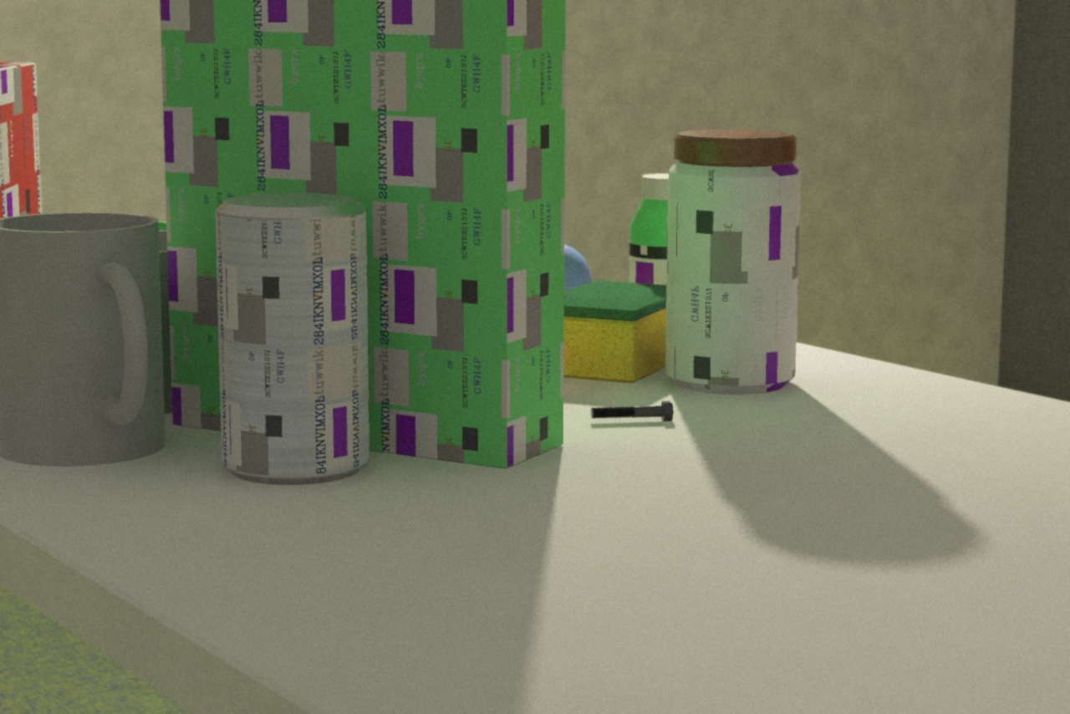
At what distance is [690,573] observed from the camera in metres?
0.767

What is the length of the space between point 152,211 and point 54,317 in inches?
130.94

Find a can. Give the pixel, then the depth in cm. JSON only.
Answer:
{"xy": [292, 337], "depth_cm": 88.2}

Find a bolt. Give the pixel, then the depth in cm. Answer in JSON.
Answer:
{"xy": [635, 411], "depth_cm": 102.5}

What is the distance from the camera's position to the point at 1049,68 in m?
5.310

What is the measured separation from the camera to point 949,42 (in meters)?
5.285

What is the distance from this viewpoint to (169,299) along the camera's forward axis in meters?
1.004

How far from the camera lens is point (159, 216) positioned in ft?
13.757

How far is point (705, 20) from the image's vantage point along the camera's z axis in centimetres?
485.6

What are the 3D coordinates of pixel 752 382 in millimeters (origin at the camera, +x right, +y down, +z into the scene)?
(116, 14, 1088)

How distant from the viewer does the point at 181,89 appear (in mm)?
980

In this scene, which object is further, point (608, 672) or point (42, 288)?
point (42, 288)

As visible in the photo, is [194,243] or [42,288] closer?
[42,288]

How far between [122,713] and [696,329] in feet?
7.234

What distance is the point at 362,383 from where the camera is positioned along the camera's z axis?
2.981 feet

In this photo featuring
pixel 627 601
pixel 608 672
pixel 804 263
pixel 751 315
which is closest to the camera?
pixel 608 672

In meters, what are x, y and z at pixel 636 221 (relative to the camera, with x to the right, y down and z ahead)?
(0.062, -0.082, 1.246)

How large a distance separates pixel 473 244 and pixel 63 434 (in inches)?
8.06

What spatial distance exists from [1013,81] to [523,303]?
472.3 centimetres
